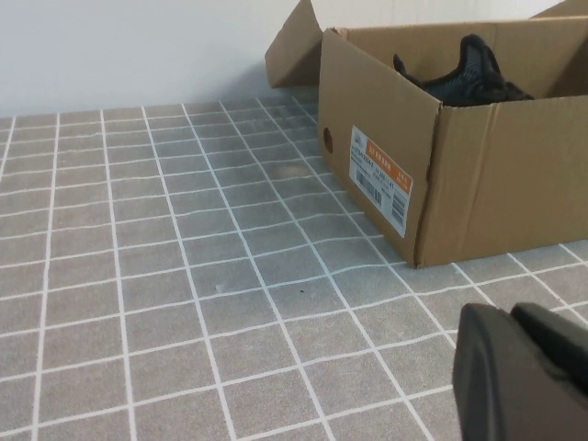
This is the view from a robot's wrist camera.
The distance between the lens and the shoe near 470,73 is 20 inches.
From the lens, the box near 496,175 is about 15 inches away.
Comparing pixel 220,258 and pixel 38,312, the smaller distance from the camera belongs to pixel 38,312.
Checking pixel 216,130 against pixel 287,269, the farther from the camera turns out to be pixel 216,130.
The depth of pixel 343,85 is 19 inches.
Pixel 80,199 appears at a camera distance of 19 inches.
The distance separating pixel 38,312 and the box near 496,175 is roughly 13 inches.
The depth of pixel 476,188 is 15 inches.
